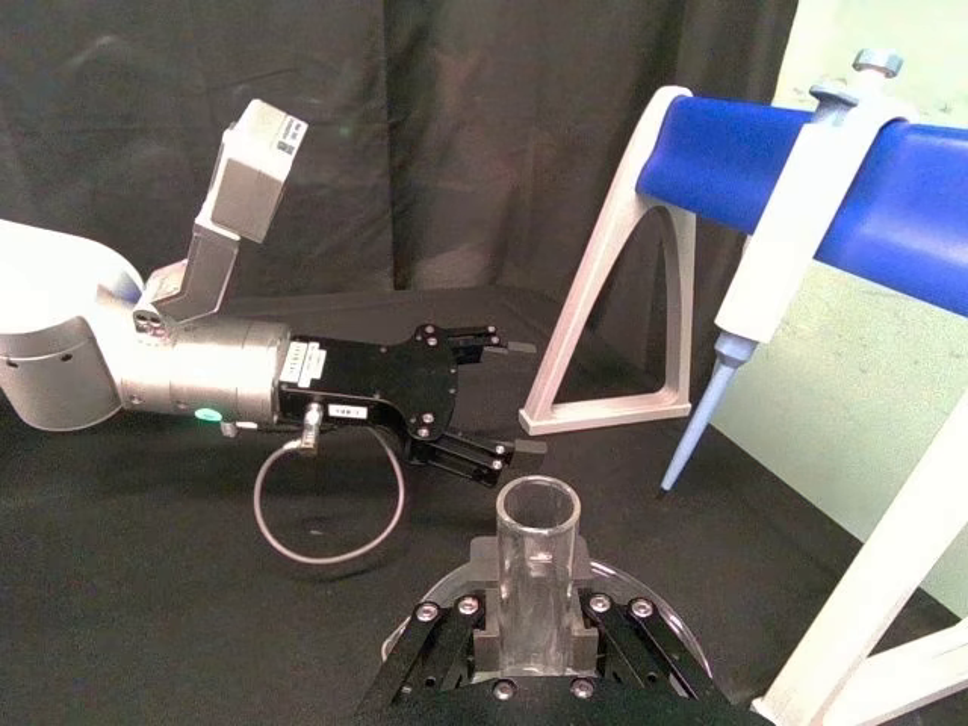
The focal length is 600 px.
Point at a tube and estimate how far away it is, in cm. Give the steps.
Pixel: (539, 507)
Opposite edges: (499, 575), (572, 575)
Apparent span = 572 - 499 = 73 px
True span ≈ 1.6 cm
Distance = focal length · true span / apparent span = 600 · 1.6 / 73 = 13.2 cm
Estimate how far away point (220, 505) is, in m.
0.395
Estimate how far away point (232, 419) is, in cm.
32.4
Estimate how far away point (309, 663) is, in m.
0.301
